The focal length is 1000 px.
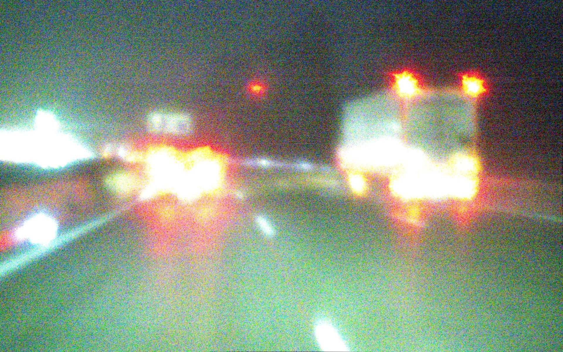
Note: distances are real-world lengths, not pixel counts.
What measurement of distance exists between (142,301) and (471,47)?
23174 millimetres

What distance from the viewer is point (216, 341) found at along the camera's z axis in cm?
856

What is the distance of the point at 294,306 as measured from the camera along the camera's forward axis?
10.6 m

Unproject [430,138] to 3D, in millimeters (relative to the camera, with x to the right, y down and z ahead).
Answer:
(4800, -1077, 32082)

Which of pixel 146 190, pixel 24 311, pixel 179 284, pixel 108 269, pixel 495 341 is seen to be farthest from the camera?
pixel 146 190

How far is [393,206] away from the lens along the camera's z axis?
32074 mm

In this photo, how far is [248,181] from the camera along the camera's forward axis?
32.0 m

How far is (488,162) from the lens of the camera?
3223 cm

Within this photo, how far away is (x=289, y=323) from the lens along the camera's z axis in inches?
371

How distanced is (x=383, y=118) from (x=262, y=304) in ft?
72.5

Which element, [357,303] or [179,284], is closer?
[357,303]

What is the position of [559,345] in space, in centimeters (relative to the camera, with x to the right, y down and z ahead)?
(233, 143, 837)

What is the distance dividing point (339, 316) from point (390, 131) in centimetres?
2272

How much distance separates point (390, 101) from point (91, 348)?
24.8 m

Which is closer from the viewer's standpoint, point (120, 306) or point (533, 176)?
point (120, 306)

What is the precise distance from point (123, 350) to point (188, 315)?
1707 millimetres

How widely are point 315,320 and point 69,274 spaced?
4887 mm

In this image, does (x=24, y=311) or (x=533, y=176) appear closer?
(x=24, y=311)

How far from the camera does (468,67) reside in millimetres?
31997

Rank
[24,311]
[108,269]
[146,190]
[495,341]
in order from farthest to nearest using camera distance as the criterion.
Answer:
[146,190] > [108,269] > [24,311] > [495,341]

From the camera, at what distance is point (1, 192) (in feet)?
61.8

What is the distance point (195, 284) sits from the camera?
40.3ft

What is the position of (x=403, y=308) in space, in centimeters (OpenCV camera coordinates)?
(127, 139, 1033)
